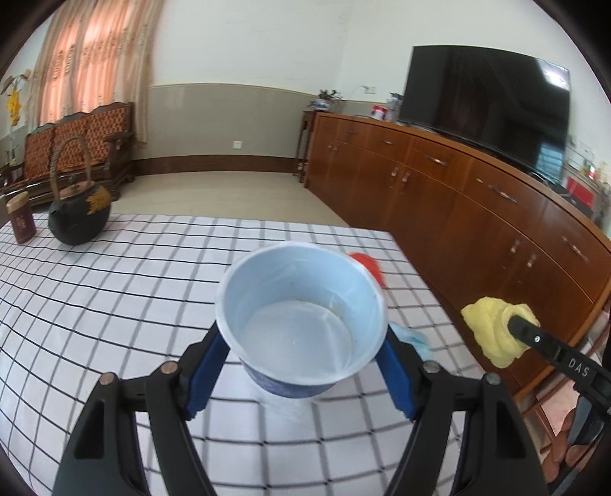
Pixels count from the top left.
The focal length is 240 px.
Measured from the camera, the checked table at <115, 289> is 239 millimeters away.
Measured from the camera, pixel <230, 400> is 168 millimeters away.
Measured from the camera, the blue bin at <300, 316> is 129 millimeters away.
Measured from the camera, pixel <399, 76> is 1376 millimeters away.
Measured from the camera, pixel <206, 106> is 1868 millimeters away.
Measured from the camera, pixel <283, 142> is 2397 millimeters away.
